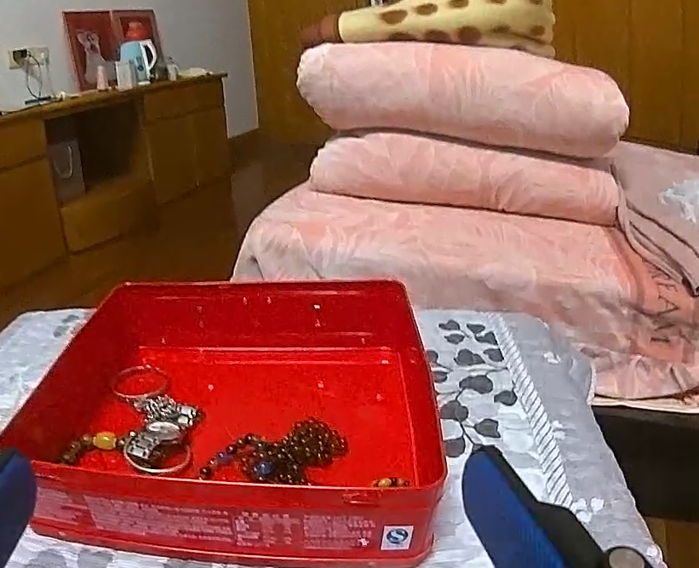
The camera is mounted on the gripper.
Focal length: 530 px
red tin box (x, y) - column 232, row 531
